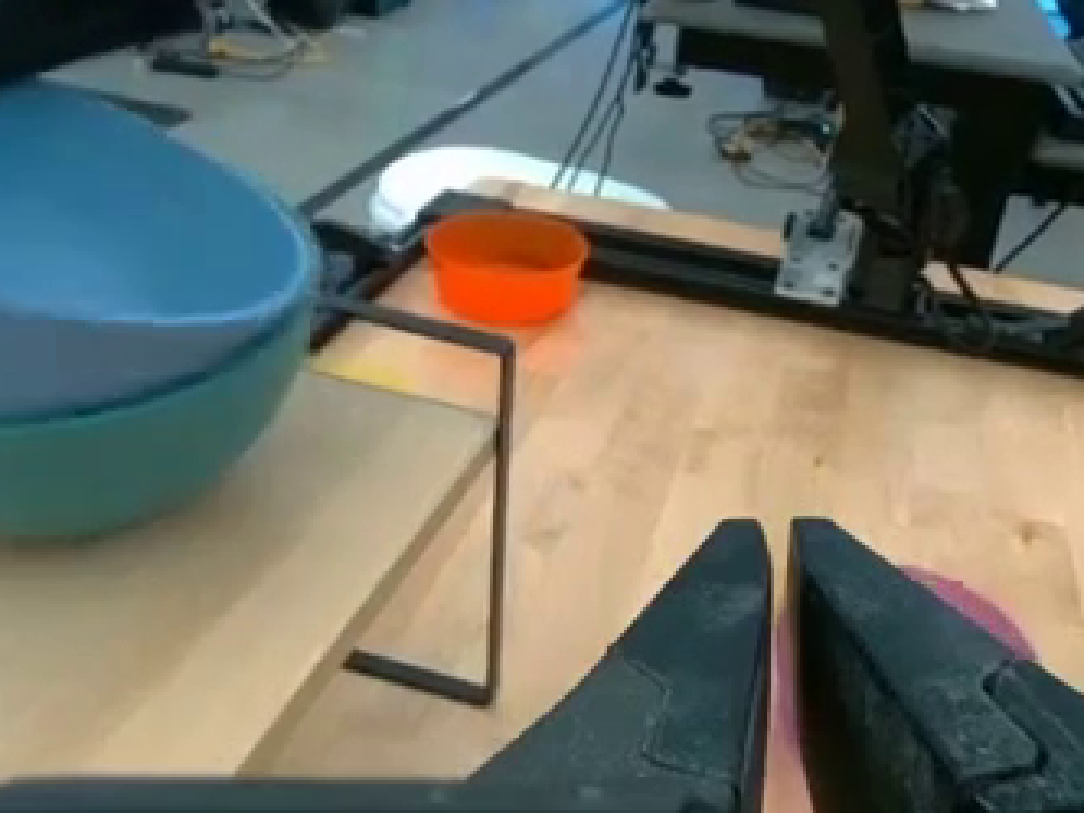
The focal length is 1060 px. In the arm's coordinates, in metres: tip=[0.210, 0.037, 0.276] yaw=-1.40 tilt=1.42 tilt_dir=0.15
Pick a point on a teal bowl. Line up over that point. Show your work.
Teal bowl: at (21, 452)
Where the gripper would land: below the image
Error right in the image ≈ -0.160 m
Error up in the image ≈ 0.124 m
Image right, in the arm's axes = (cos(yaw), sin(yaw)) = (cos(-1.40), sin(-1.40)) = (0.170, -0.985)
Image up, in the arm's axes = (-sin(yaw), cos(yaw)) = (0.985, 0.170)
Move = error right × image right + error up × image up = -0.160 × (0.170, -0.985) + 0.124 × (0.985, 0.170) = (0.095, 0.179) m
New position = tip + move = (0.210, 0.037) + (0.095, 0.179) = (0.305, 0.216) m
Distance to move = √(0.095² + 0.179²) = 0.203 m
Lined up before moving (within 0.02 m)? 0.203 ≥ 0.02, so no
